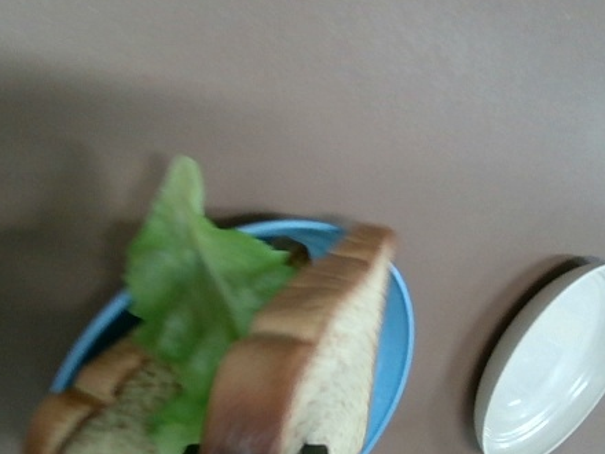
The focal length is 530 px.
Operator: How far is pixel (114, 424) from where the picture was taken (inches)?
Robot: 7.3 in
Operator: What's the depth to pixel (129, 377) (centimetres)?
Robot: 18.9 cm
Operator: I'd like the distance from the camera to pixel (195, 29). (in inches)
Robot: 8.0 in
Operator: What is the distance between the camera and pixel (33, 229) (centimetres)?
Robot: 19.4 cm
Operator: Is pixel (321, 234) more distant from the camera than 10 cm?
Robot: yes
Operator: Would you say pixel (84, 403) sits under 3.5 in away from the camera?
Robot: no
